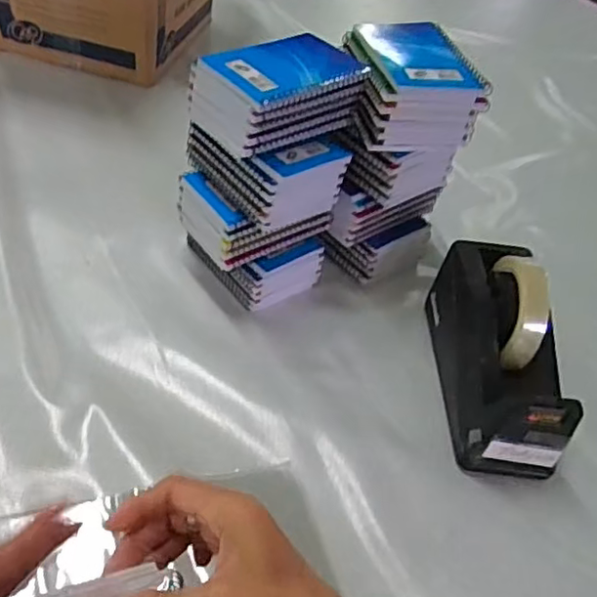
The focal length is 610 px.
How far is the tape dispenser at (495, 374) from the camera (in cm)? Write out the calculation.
Edges: (480, 242), (528, 478)
True span ≈ 21.1 cm
Apparent span = √((528 − 480)² + (478 − 242)²) = 241 px
Depth = focal length × true span / apparent span = 610 × 21.1 / 241 = 53.4 cm
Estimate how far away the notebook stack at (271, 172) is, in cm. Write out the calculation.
Edges: (303, 34), (248, 310)
True span ≈ 27.4 cm
Apparent span = √((303 − 248)² + (310 − 34)²) = 281 px
Depth = focal length × true span / apparent span = 610 × 27.4 / 281 = 59.5 cm
